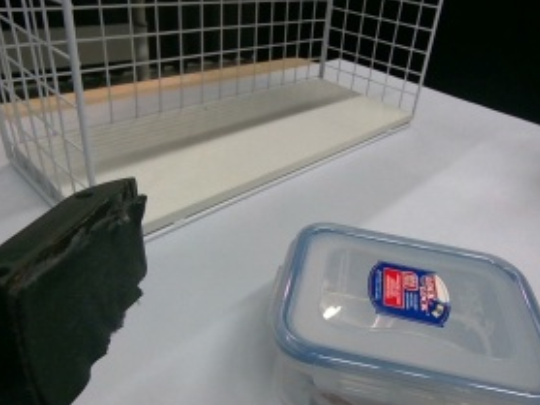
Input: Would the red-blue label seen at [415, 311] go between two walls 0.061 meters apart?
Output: yes
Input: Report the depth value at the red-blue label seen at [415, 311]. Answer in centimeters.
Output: Roughly 18.8 centimeters from the viewpoint.
